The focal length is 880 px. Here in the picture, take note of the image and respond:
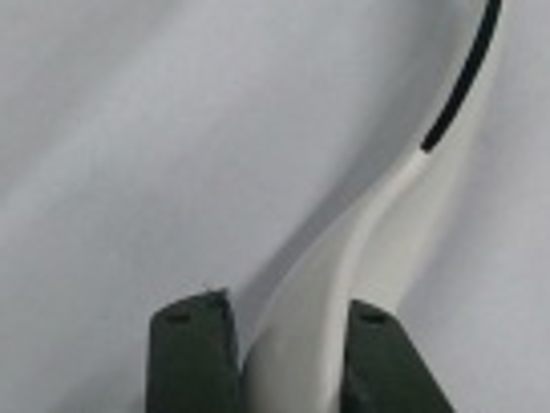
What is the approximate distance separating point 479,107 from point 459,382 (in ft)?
0.159

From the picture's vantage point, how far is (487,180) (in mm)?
155

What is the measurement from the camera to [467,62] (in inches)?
6.07

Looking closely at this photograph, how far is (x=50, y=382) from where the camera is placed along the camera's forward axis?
0.129 meters

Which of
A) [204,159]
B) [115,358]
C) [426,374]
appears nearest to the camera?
[426,374]

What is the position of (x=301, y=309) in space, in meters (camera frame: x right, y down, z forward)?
(0.003, 0.012, 0.097)

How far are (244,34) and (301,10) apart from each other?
1.2 centimetres

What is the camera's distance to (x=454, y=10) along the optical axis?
0.576 feet

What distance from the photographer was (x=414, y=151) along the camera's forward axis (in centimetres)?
12.7

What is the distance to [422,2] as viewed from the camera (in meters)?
0.176

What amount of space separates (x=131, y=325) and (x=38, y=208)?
2.7 centimetres

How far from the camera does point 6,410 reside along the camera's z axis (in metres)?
0.126

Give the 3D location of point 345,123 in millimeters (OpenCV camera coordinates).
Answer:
(12, -14, 159)

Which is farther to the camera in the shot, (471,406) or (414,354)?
(471,406)

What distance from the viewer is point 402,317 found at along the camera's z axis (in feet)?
0.455

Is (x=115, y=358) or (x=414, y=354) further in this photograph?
(x=115, y=358)
